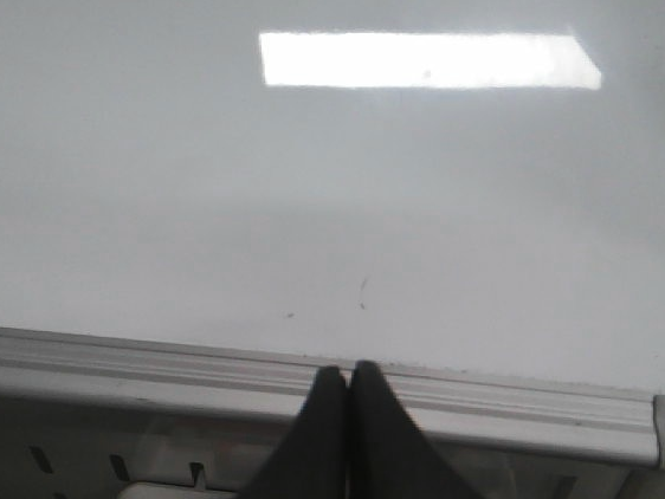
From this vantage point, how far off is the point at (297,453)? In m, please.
0.08 m.
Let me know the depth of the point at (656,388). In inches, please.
8 in.
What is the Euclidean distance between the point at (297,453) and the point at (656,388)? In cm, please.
16 cm.
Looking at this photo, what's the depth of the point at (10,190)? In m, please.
0.21 m.
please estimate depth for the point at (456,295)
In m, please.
0.20 m.
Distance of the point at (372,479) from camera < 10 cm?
Yes.
